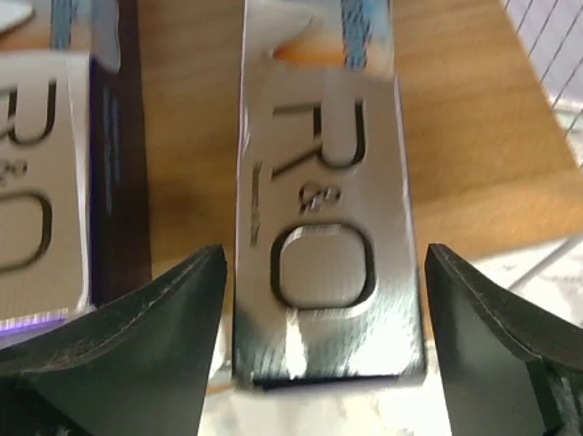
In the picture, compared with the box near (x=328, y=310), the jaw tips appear higher.
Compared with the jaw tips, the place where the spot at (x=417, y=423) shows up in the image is lower.
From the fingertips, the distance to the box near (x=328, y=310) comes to 28mm.
